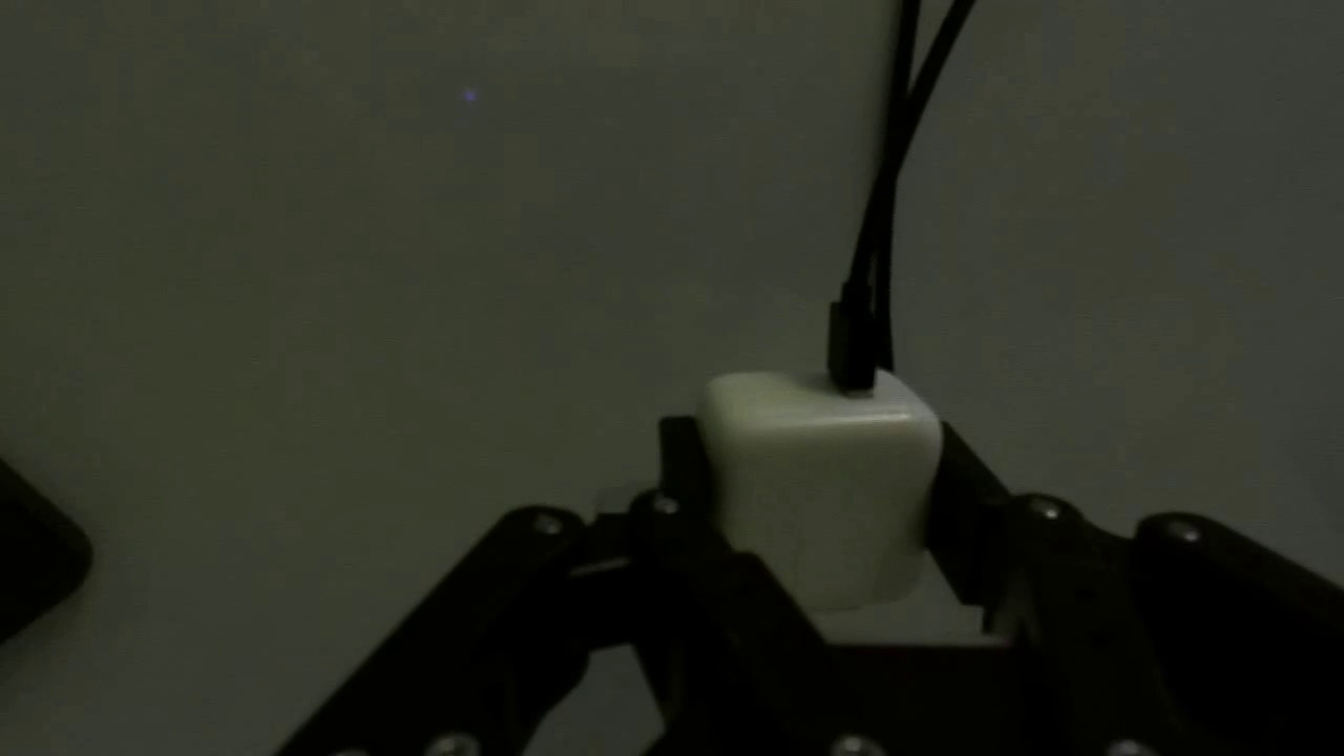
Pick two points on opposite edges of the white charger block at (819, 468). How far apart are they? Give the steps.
Actual size ≈ 4.8 cm
Edges: (819, 375), (821, 611)
Size in pixels = √((821 - 819)² + (611 - 375)²) = 236 px
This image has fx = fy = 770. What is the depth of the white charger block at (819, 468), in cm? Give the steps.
Distance = focal length × actual size / size in pixels = 770 × 4.8 / 236 = 15.7 cm
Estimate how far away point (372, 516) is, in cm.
19.8
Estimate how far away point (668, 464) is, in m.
0.14
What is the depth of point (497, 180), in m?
0.17
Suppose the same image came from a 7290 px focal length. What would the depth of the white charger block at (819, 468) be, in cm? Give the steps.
Distance = focal length × actual size / size in pixels = 7290 × 4.8 / 236 = 148.3 cm
